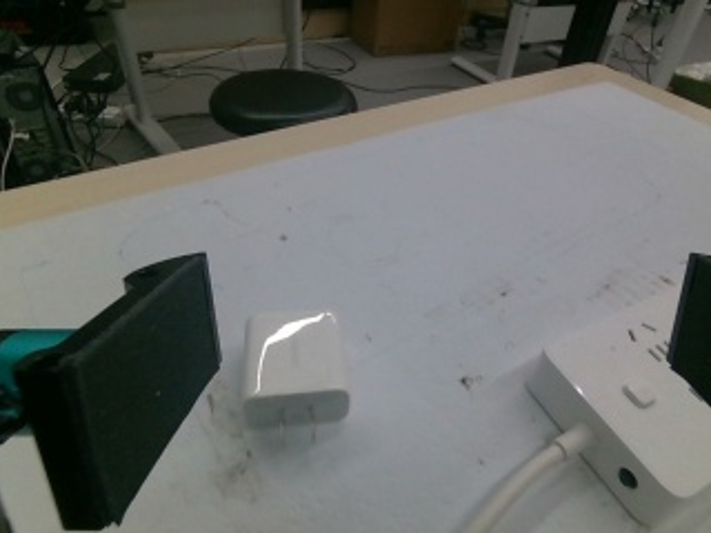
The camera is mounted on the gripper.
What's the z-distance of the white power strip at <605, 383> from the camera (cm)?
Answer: The camera is 22.7 cm from the white power strip at <605, 383>.
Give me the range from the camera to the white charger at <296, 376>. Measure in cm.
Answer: 21.4 cm from the camera.
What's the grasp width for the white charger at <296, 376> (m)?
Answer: Around 0.044 m across.
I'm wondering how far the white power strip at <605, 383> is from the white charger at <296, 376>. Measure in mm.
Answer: That's roughly 143 mm.
